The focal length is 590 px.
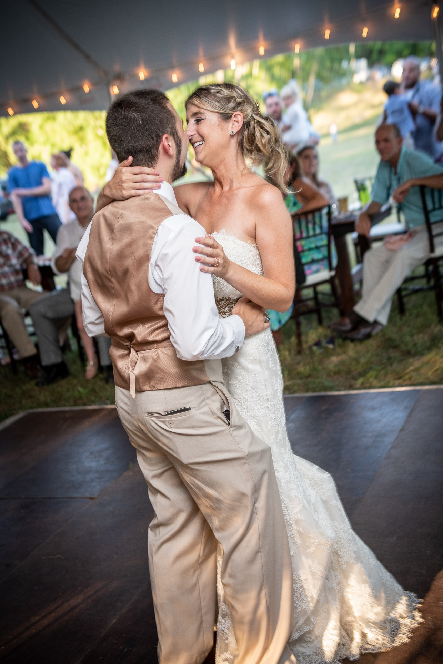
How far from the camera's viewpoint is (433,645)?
5.76ft

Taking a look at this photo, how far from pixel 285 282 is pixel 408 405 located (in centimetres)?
205

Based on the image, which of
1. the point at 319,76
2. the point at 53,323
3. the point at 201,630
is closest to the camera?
the point at 201,630

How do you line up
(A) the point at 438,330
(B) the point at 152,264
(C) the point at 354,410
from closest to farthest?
(B) the point at 152,264 → (C) the point at 354,410 → (A) the point at 438,330

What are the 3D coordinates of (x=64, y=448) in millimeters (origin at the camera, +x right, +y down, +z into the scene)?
(-1053, 782, 3981)

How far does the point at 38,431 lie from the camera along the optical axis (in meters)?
4.39

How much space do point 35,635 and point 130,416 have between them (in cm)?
115

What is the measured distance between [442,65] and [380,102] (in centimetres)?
603

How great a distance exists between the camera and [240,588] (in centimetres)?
156

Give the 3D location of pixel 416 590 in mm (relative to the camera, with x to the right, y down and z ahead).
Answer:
(657, 871, 2002)

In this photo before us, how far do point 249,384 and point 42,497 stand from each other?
6.45ft

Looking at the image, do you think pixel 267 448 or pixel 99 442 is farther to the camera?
pixel 99 442

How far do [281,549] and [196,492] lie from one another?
11.5 inches

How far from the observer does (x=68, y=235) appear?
212 inches

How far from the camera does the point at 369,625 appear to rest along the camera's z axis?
182cm

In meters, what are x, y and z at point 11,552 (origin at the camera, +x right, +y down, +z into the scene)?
(-1.00, 1.05, 2.81)

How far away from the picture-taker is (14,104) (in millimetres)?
7271

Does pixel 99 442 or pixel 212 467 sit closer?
pixel 212 467

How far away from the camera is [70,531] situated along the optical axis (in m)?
2.90

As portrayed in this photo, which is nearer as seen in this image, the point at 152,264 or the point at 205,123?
the point at 152,264

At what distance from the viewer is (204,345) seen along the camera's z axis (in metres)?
1.39

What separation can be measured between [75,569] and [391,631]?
1.37 meters

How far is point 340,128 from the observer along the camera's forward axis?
1230cm
